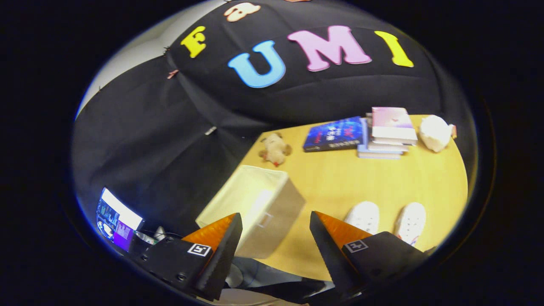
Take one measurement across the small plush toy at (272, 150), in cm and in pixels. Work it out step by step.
Actual size ≈ 14.1 cm
Endpoints: (263, 159), (284, 141)
Size in pixels = sqrt((284 - 263)^2 + (159 - 141)^2) = 28 px
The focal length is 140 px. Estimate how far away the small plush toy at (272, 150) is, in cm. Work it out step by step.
Distance = focal length * actual size / size in pixels = 140 * 14.1 / 28 = 70.5 cm
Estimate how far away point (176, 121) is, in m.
0.857
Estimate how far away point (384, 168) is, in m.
0.356
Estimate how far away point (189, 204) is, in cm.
83.4
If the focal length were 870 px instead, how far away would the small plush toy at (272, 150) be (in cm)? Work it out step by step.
Distance = focal length * actual size / size in pixels = 870 * 14.1 / 28 = 438.1 cm
